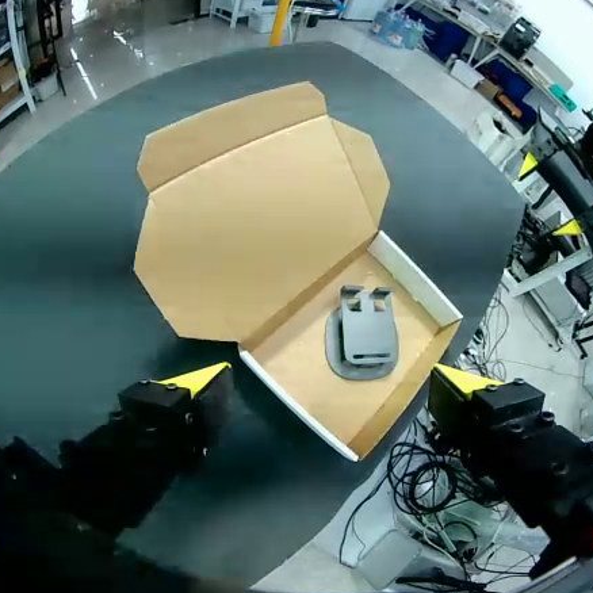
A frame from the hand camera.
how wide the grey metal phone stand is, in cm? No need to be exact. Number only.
7
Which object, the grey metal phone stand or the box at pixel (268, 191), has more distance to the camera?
grey metal phone stand
